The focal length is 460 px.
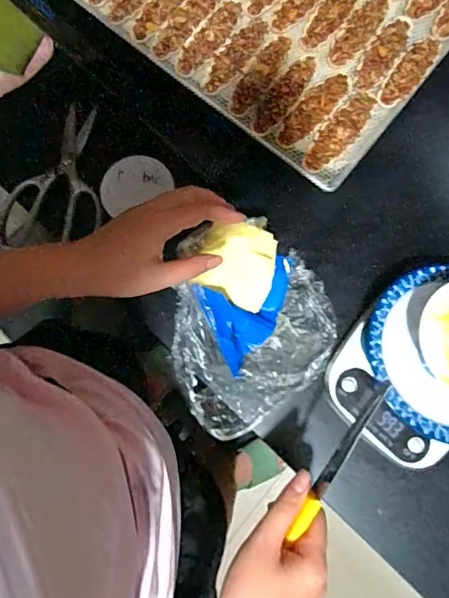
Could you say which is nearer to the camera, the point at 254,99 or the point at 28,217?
the point at 254,99

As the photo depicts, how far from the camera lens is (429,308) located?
0.47 metres

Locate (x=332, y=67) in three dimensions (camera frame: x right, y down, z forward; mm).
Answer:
(114, -245, 440)

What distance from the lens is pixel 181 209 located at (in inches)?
15.86

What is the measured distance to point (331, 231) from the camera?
1.953ft

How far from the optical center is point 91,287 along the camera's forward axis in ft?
1.29

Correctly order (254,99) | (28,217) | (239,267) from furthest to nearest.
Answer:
(28,217) → (239,267) → (254,99)

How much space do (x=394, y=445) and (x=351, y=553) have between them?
120.8cm

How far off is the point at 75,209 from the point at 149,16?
9.70 inches

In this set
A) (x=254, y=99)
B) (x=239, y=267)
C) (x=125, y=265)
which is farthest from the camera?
(x=239, y=267)

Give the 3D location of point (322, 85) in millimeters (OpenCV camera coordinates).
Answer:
(100, -220, 431)

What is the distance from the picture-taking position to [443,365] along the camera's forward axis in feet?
1.54

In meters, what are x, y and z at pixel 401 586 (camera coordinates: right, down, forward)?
(0.497, 0.762, 1.447)

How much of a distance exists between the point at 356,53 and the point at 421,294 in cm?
26.7

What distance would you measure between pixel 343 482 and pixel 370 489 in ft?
0.10

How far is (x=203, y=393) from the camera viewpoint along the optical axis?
0.53 metres

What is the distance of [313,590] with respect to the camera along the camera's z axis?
40.0 centimetres

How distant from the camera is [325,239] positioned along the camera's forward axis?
59.4 centimetres

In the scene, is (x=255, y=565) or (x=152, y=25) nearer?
(x=255, y=565)

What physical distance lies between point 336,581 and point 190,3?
1.62 metres

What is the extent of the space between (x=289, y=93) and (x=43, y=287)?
0.29 meters

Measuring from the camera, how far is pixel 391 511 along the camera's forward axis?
0.52 m

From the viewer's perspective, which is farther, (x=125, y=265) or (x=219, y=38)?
(x=219, y=38)
